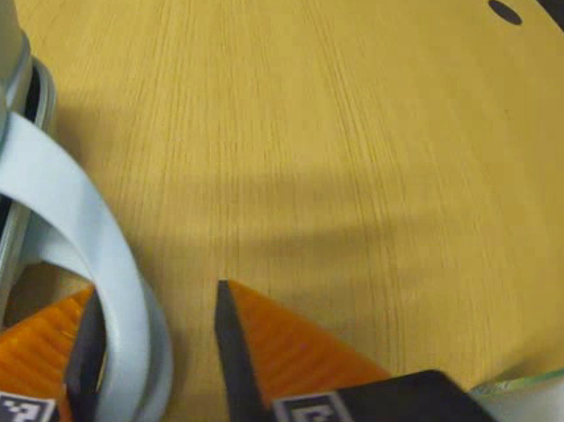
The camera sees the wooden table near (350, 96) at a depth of 12.3 inches.
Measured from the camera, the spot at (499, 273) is 11.3 inches away.
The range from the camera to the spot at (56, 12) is 10.6 inches.
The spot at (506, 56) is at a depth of 16.5 inches.
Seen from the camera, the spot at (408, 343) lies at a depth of 9.6 inches.
